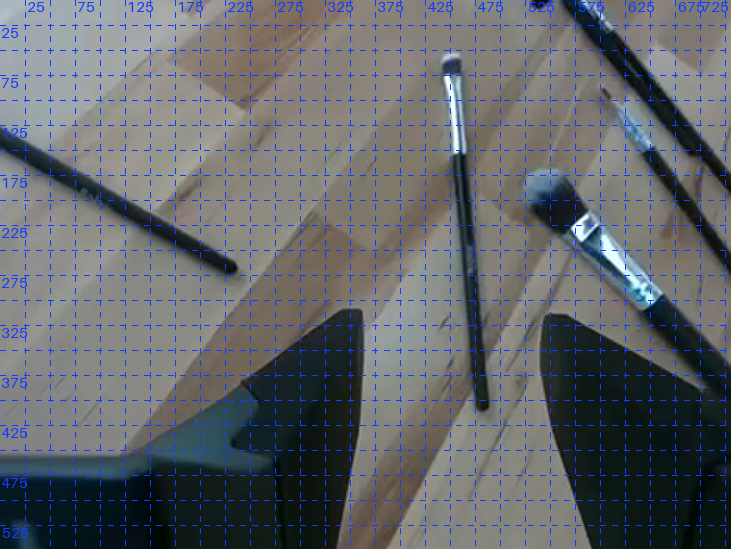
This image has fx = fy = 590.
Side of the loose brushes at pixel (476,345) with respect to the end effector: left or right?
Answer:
I'd say right.
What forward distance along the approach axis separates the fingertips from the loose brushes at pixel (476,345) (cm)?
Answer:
That'd be 10.2 centimeters.
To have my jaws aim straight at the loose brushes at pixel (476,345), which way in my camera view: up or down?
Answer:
Go down to aim at the loose brushes at pixel (476,345).
